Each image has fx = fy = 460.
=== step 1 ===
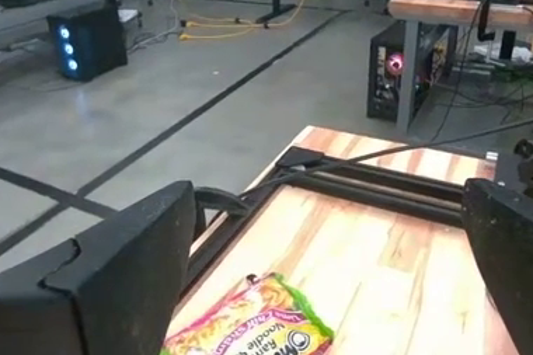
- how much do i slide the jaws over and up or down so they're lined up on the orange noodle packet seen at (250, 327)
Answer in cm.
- 5.3 centimetres to the left; 27.7 centimetres down
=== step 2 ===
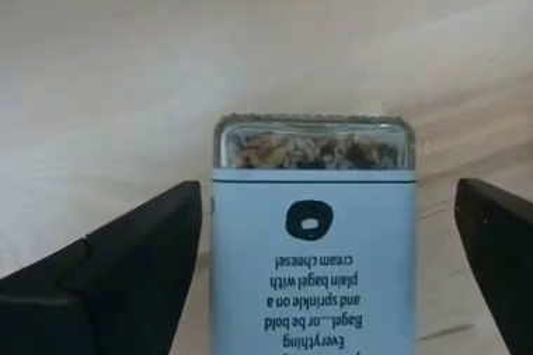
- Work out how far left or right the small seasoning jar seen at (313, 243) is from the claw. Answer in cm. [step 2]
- 0.7 centimetres to the left
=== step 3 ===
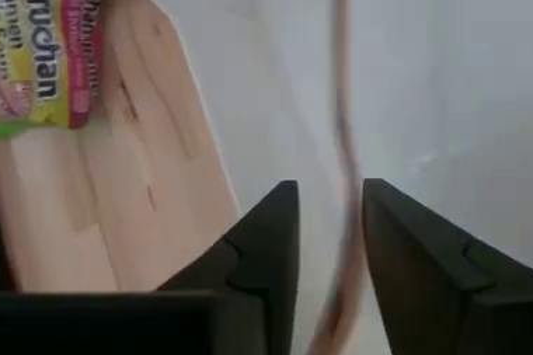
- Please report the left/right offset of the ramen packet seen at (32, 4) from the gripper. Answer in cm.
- 15.2 centimetres to the left
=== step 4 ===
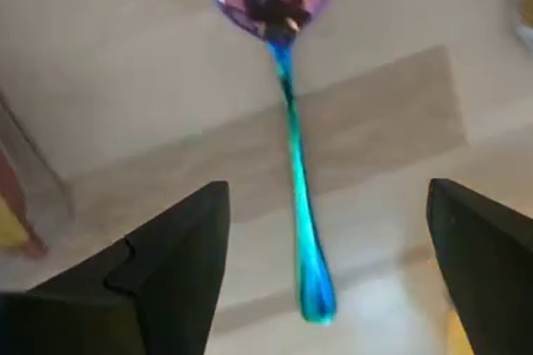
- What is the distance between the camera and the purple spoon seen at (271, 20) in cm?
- approximately 14.8 centimetres
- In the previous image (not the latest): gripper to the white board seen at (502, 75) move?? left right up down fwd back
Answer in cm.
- 6.6 centimetres to the right; 1.5 centimetres up; 6.5 centimetres forward
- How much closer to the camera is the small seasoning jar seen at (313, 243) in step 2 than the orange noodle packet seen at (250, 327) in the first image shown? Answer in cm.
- 35.1 centimetres
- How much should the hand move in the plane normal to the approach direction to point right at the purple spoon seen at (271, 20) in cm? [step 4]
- 1.8 centimetres to the left; 3.6 centimetres up
